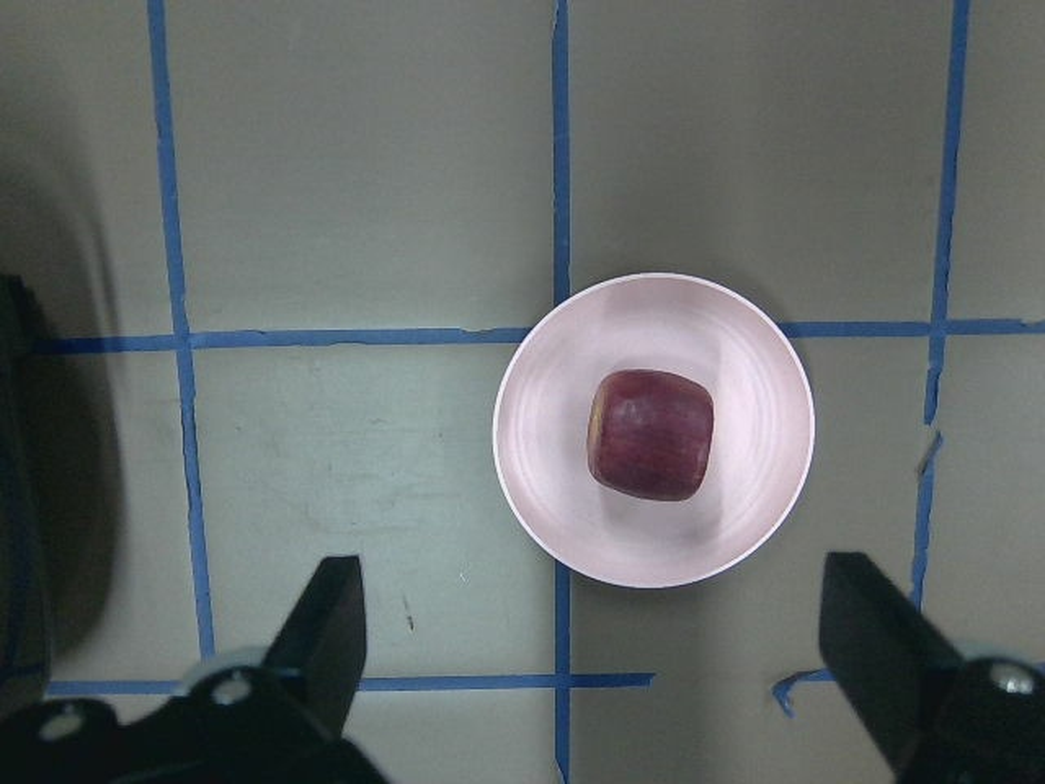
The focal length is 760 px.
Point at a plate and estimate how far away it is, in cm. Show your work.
Pixel: (539, 443)
Edge pixels: (493, 431), (813, 431)
Apparent span = 813 - 493 = 320 px
Physical span ≈ 19.6 cm
Depth = focal length × physical span / apparent span = 760 × 19.6 / 320 = 46.6 cm
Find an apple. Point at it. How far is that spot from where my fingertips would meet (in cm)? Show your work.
Where the fingertips would meet: at (590, 574), depth ≈ 15.9 cm
Apple: at (652, 432), depth ≈ 41.2 cm
Ahead = object depth - fingertip depth = 41.2 - 15.9 = 25.3 cm
Right of the fingertips ≈ 5.1 cm
Down from the fingertips ≈ -1.6 cm
Total distance = √(ahead² + right² + down²) = √(25.3² + 5.1² + (-1.6)²) = 25.9 cm
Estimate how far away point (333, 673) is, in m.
0.124
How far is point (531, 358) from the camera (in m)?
0.467
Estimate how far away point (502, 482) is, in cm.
46.9
